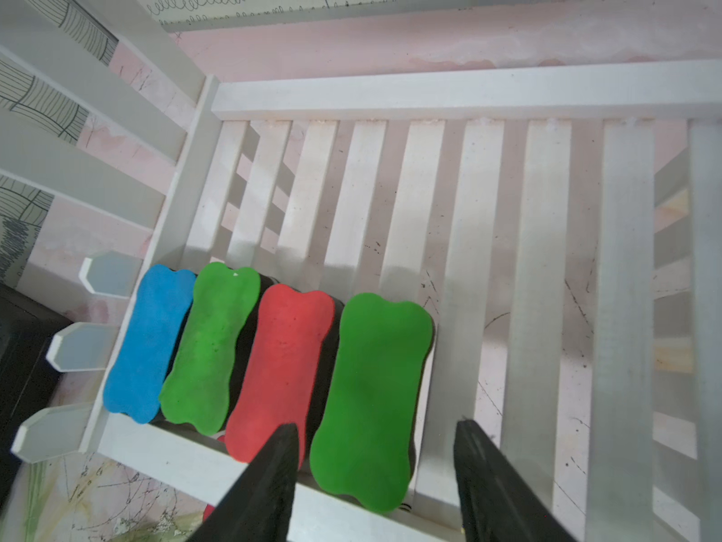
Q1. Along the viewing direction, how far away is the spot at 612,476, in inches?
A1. It's roughly 4.1 in from the lens.

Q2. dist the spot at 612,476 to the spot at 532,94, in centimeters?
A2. 14.9 cm

